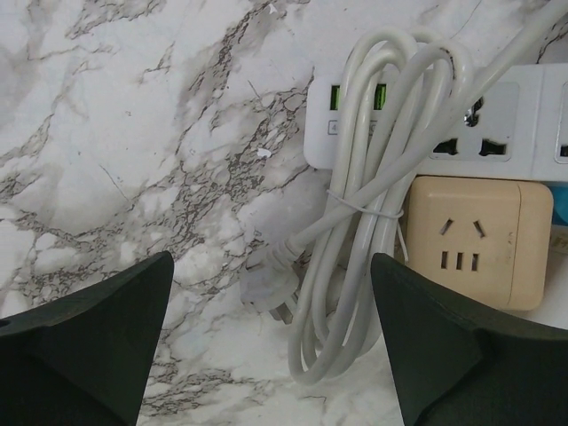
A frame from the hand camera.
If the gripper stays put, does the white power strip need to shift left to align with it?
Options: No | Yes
Yes
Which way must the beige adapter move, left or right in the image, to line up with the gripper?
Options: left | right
left
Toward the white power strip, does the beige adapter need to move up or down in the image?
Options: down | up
up
